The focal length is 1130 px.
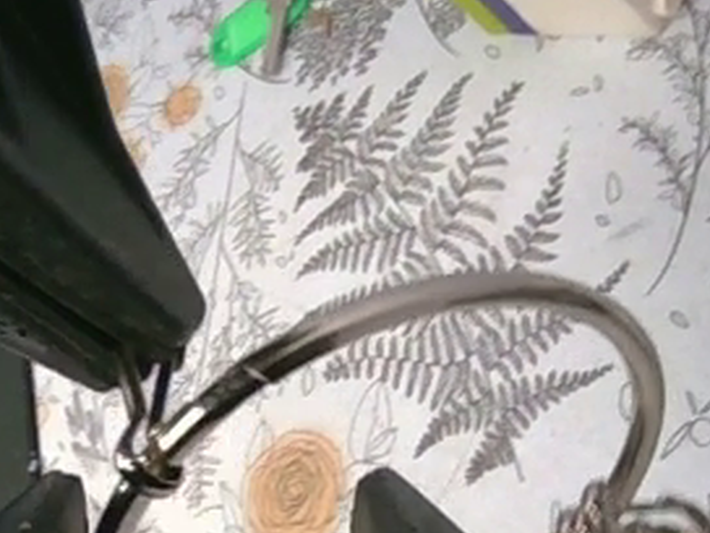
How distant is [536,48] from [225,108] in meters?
0.129

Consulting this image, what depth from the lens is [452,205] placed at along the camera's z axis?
0.347 meters

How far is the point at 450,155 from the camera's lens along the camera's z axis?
0.355 m

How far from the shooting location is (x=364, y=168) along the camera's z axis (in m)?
0.374

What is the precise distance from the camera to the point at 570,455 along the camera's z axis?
0.296 metres

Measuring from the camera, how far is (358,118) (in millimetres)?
384

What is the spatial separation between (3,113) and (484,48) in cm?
25.5

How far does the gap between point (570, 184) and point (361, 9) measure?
4.61 inches

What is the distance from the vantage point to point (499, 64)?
35.5 centimetres

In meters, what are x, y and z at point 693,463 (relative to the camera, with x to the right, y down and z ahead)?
(0.079, 0.047, 0.276)

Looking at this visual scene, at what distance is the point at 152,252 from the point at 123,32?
37.0 centimetres

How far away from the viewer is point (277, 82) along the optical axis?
415 millimetres

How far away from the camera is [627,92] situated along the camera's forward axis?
1.064 feet

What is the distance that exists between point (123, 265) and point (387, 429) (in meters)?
0.210

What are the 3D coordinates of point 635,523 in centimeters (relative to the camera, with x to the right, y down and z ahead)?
(6.6, 6.1, 27.2)

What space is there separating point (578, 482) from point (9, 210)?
20.6 cm

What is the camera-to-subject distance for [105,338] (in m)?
0.137

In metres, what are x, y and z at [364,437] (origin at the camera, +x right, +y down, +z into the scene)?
(0.002, 0.051, 0.337)
